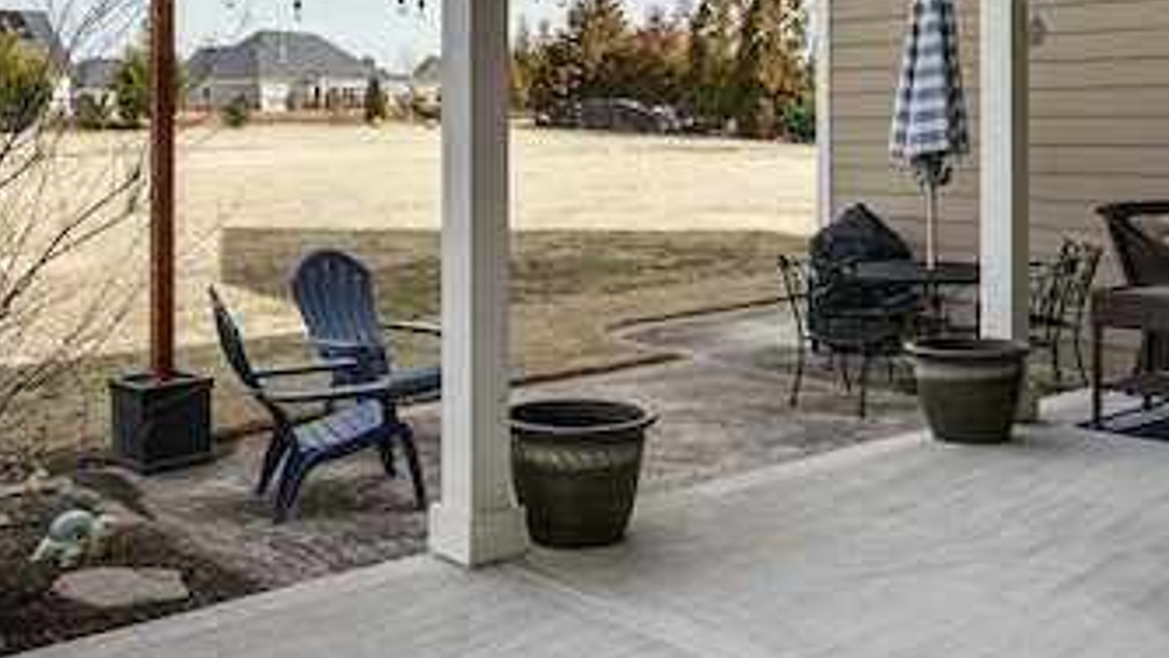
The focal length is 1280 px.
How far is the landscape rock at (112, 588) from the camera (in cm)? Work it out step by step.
Opposite edges: (52, 588), (188, 588)
True size ≈ 37.7 cm
Apparent size = 188 - 52 = 136 px
Depth = focal length × true size / apparent size = 1280 × 37.7 / 136 = 354.8 cm
